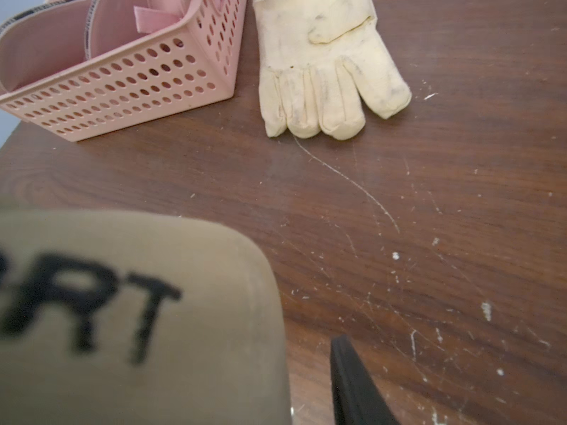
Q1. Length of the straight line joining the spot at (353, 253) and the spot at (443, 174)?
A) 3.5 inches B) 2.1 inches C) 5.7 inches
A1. A

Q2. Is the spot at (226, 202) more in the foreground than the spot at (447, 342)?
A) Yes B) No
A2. B

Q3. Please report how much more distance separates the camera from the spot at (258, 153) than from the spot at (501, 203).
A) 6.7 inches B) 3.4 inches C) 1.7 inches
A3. B

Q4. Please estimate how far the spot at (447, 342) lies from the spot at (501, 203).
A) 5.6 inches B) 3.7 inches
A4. B

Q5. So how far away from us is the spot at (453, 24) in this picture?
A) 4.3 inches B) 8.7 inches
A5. B

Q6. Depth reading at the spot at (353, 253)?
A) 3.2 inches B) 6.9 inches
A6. B

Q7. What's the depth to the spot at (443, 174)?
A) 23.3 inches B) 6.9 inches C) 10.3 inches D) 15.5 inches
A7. B

